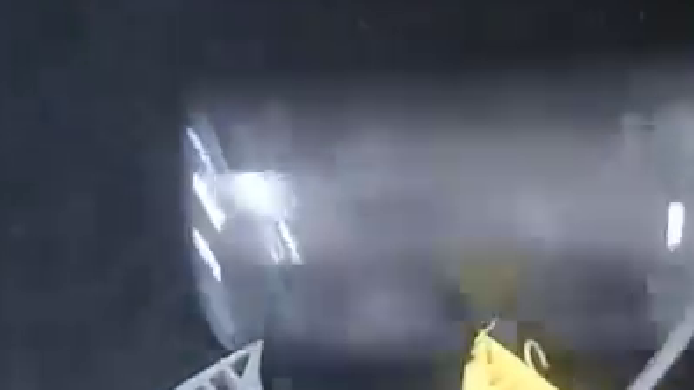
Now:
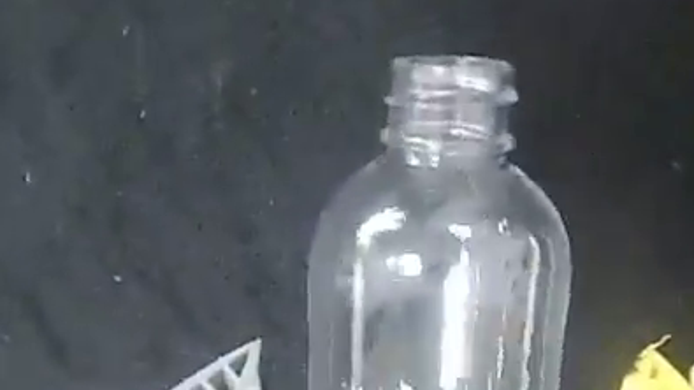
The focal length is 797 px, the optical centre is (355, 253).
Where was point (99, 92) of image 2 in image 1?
out of view
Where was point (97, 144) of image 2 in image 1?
out of view
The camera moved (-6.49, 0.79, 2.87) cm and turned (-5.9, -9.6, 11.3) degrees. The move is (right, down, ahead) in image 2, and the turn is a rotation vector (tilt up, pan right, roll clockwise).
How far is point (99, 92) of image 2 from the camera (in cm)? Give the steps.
Match in image 1: out of view, so can't triangulate
Depth ≈ 15.4 cm
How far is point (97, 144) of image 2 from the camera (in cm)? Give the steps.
Match in image 1: out of view, so can't triangulate
Depth ≈ 15.7 cm
